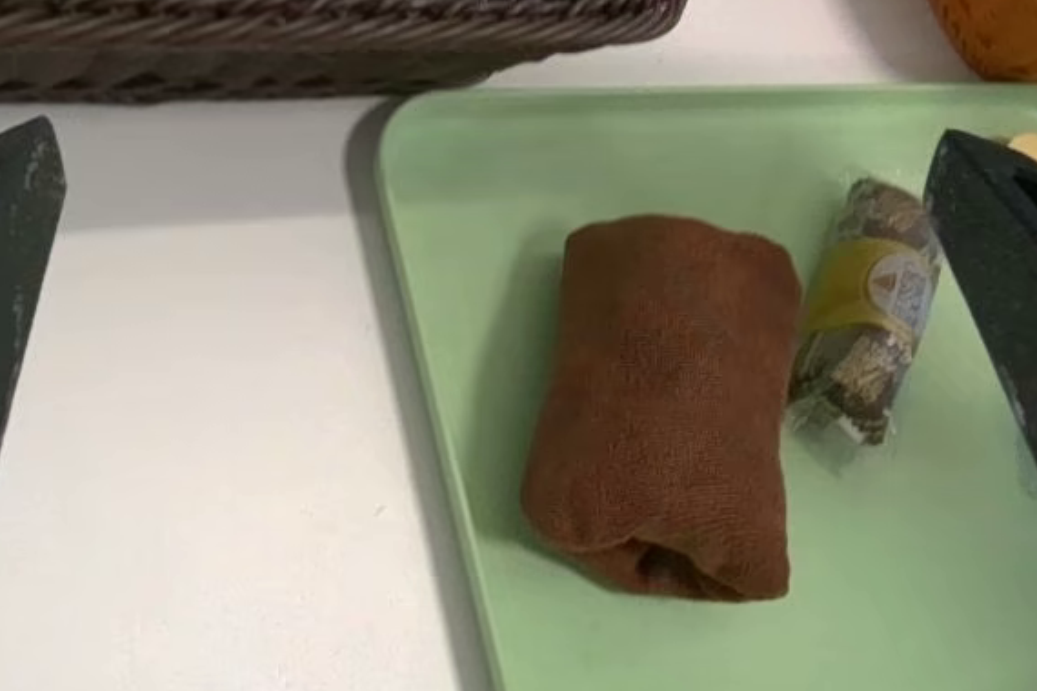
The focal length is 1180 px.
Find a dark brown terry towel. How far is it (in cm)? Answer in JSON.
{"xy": [657, 440], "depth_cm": 35.0}
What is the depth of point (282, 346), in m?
0.390
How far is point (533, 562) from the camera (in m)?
0.379
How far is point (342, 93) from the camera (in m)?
0.438
